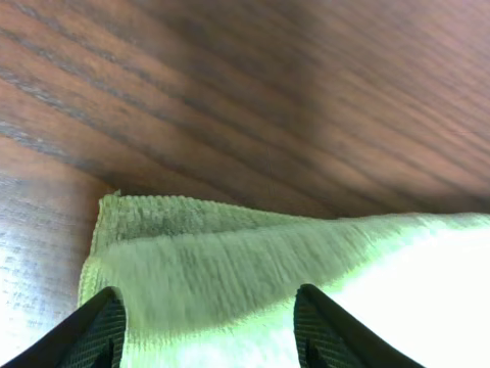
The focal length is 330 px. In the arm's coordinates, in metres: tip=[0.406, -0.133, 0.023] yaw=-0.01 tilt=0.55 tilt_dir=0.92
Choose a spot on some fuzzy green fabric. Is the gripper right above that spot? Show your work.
Fuzzy green fabric: at (206, 264)
Going straight down, the gripper lands at: (173, 274)
Offset right in the picture ~ 0.013 m
Offset up in the picture ~ 0.003 m
Picture right, in the arm's axes = (cos(yaw), sin(yaw)) = (cos(-0.01), sin(-0.01)) = (1.000, -0.010)
Picture up, in the arm's axes = (-sin(yaw), cos(yaw)) = (0.010, 1.000)
Move = offset right * picture right + offset up * picture up = 0.013 * (1.000, -0.010) + 0.003 * (0.010, 1.000) = (0.013, 0.003) m
Target = tip + move = (0.406, -0.133) + (0.013, 0.003) = (0.419, -0.130) m
Length of the move = sqrt(0.013**2 + 0.003**2) = 0.013 m
Lined up (within 0.02 m)? 0.013 < 0.02, so yes
